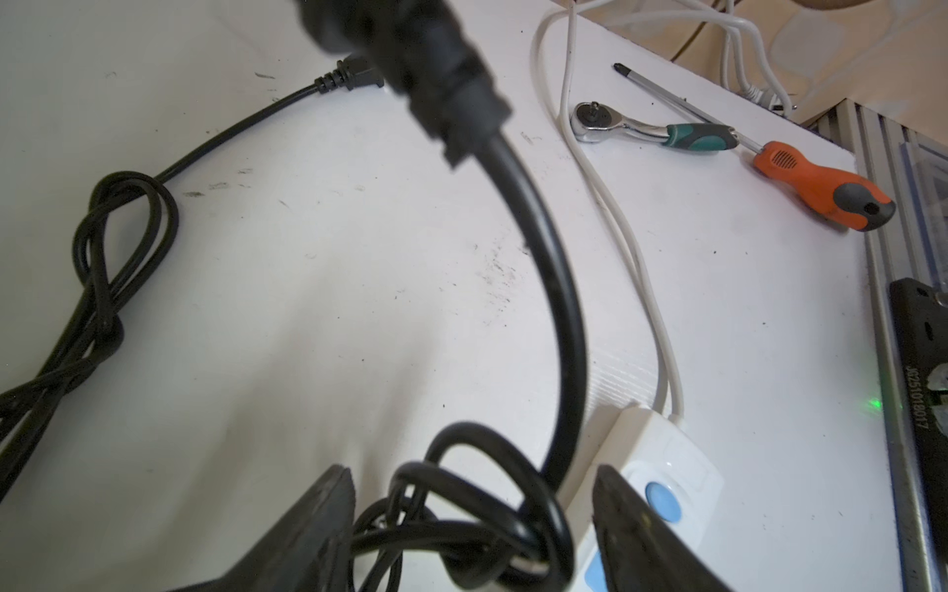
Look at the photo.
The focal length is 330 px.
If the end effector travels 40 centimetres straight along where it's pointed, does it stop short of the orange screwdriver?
no

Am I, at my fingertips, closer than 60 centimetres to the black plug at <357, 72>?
yes

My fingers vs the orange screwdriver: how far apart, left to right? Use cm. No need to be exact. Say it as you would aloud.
thirty centimetres right

